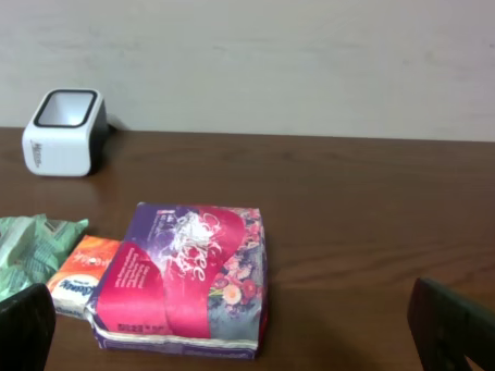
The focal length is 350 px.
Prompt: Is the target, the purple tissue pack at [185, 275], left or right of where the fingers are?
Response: Left.

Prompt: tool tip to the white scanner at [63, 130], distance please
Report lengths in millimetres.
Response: 417 millimetres.

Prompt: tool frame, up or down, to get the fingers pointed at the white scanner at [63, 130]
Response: Down.

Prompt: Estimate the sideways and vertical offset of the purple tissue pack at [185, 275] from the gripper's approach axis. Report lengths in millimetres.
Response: Left by 28 millimetres; down by 87 millimetres.

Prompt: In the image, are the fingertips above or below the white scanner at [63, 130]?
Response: Below.

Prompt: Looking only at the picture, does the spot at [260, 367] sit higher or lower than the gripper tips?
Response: Lower.

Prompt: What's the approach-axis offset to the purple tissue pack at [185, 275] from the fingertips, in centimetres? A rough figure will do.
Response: 12 centimetres.

